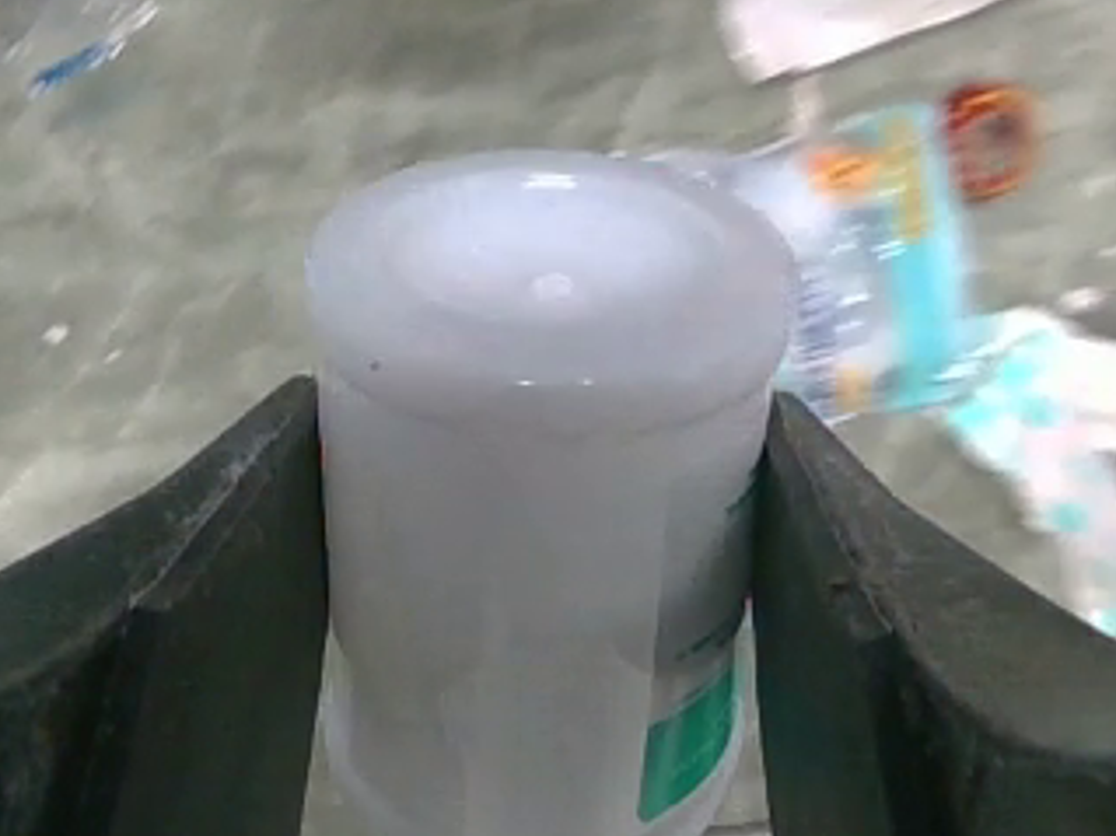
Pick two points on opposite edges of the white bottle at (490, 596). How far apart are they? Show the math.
Real span ≈ 3.9 cm
Edges: (334, 596), (743, 596)
Span in pixels = 743 - 334 = 409 px
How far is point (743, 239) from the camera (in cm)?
13.3
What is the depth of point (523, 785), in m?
0.129
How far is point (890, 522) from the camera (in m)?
0.103
